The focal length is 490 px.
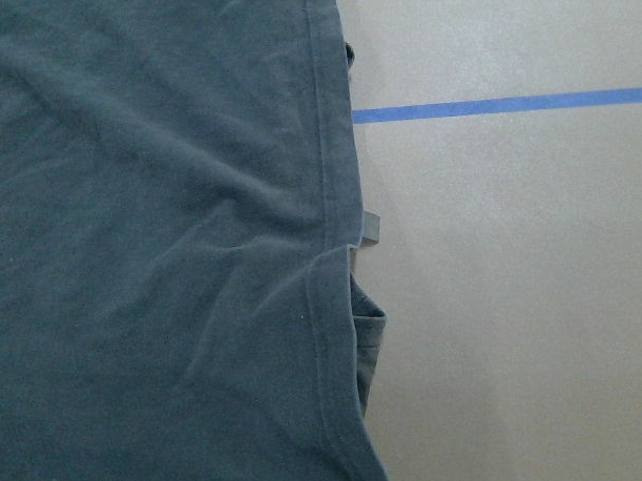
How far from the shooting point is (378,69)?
0.320 m

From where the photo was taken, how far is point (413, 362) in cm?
25.3

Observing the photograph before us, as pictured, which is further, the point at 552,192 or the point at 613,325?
the point at 552,192

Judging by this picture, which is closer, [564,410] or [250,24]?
[564,410]

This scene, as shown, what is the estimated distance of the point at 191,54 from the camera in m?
0.335

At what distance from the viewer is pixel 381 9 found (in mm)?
337

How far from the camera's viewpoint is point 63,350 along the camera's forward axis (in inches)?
10.79

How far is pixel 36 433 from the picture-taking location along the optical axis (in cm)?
25.7

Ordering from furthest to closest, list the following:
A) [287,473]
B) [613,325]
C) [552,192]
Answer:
[552,192]
[613,325]
[287,473]

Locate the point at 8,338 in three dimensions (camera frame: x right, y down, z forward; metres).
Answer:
(-0.181, 0.057, 0.281)

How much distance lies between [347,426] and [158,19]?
0.308m

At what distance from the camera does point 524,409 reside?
0.238 metres

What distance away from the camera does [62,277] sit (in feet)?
0.963

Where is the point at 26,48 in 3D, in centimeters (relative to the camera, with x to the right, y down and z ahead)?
(-21.7, -14.2, 35.8)

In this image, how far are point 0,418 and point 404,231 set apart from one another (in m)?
0.243

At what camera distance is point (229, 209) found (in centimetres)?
28.6

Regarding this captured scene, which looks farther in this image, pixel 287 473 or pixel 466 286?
pixel 466 286

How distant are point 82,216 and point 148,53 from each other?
4.95 inches

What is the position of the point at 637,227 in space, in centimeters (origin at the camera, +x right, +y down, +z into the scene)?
(17.1, -0.7, 26.1)

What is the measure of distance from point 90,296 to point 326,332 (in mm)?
153

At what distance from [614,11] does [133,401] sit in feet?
1.229

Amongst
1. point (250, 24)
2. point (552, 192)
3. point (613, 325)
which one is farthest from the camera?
point (250, 24)
